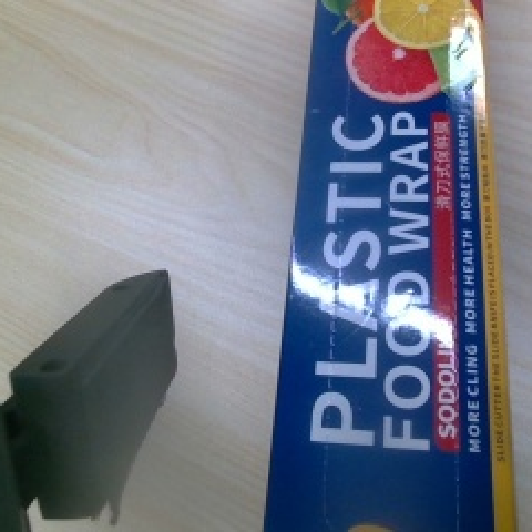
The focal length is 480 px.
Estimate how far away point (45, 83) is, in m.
0.21
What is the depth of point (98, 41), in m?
0.22
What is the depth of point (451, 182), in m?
0.12
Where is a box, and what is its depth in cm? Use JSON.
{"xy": [391, 462], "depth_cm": 9.8}
